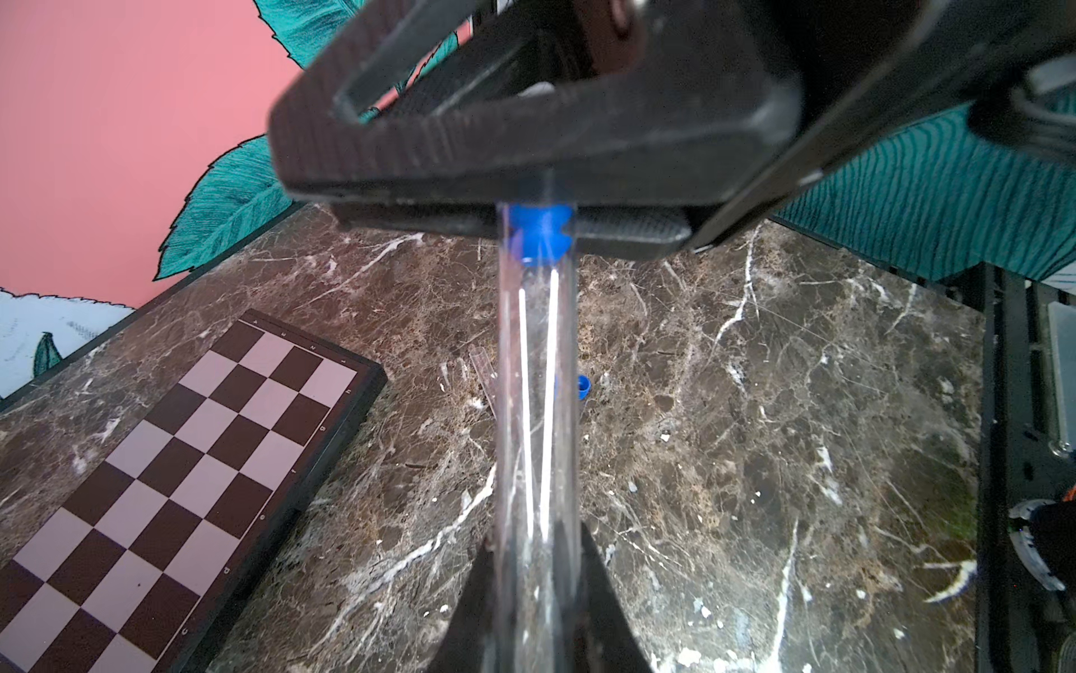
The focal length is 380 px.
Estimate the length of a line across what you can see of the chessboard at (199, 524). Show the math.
Real span ≈ 14.4 cm
Edge pixels: (103, 462), (266, 567)
Apparent span = √((266 − 103)² + (567 − 462)²) = 194 px
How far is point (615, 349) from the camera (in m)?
0.374
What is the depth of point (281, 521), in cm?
26.7
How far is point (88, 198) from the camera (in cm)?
34.0
